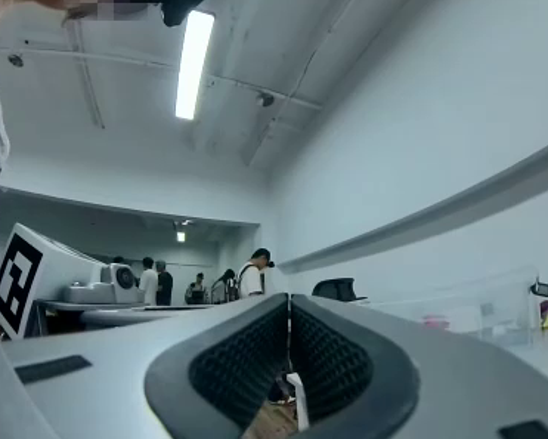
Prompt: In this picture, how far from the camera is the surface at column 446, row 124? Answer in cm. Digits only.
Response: 101

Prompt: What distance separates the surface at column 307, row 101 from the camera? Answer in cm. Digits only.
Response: 228

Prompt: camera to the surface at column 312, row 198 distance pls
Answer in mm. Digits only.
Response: 2433

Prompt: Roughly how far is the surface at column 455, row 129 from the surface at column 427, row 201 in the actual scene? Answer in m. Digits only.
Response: 0.46

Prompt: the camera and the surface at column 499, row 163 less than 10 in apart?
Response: Nope

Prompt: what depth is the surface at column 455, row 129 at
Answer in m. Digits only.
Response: 0.96

